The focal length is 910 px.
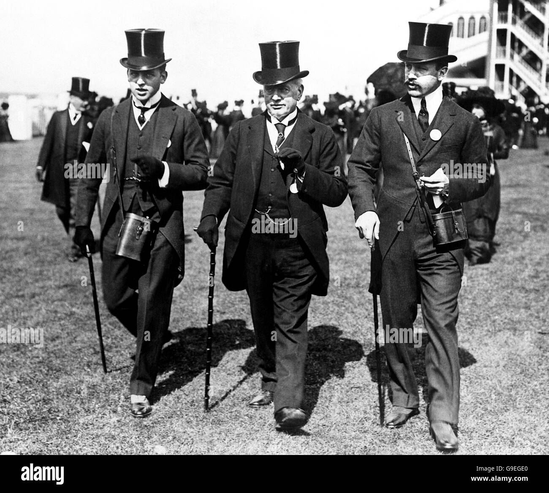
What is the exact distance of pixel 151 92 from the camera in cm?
635

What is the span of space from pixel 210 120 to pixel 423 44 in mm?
30608

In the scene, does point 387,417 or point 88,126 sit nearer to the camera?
point 387,417

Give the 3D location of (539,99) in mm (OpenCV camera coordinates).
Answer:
(14245, -7910, 49062)

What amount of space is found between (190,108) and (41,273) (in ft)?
72.8

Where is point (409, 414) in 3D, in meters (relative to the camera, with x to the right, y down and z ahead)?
(0.89, 1.11, 6.06)

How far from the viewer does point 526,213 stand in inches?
656

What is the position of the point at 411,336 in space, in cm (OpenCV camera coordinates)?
(91, 60, 608)

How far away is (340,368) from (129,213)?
84.4 inches

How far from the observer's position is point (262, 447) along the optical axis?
5.65m

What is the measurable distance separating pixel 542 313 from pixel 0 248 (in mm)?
7858

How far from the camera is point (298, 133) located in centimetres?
610

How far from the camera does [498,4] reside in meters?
56.3

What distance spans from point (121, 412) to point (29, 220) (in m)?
10.8

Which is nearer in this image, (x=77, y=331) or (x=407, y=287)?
(x=407, y=287)

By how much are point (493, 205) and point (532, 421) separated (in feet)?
21.3

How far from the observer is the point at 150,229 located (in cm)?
625

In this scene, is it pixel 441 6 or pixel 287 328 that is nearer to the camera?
pixel 287 328

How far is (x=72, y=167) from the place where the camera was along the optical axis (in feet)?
36.8

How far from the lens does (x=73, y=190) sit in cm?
1212
